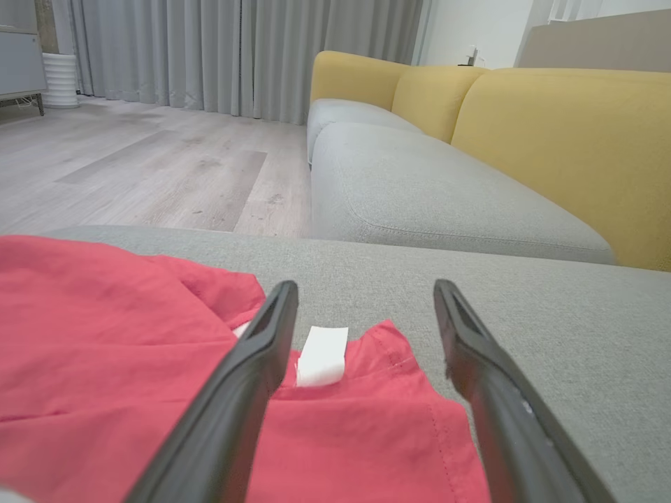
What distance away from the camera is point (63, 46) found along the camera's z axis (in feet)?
9.631

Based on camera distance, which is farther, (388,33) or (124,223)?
(388,33)

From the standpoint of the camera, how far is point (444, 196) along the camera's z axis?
0.641 m

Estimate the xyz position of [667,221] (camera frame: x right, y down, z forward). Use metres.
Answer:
(0.624, -0.058, 0.576)

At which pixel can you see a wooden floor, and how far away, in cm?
[92,168], 156.9 cm

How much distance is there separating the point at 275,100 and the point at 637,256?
3.335m

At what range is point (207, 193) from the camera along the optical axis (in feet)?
4.860

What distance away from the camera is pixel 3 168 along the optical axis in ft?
4.714

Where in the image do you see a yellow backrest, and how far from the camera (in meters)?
[617, 154], 0.691 meters

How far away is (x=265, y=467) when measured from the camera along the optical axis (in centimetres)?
12.7

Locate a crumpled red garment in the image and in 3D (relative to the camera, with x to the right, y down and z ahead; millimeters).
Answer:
[56,336], at (-132, 41, 167)

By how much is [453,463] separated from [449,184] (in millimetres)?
637

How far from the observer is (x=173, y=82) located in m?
3.240

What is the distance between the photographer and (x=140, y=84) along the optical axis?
126.91 inches

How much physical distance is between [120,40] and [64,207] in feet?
8.711

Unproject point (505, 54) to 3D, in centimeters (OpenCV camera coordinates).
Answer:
(87.2, -101.6, 169.5)

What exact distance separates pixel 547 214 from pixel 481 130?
2.448ft

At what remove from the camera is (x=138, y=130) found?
2.325 metres

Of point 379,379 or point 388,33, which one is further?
point 388,33

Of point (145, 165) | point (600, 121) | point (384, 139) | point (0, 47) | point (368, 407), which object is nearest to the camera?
point (368, 407)
